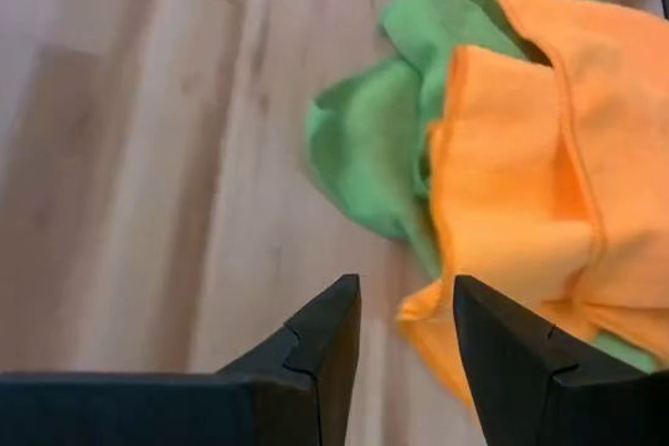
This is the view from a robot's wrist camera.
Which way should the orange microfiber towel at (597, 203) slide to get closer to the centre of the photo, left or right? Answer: Left.
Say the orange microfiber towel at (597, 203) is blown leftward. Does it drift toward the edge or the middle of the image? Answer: The middle.
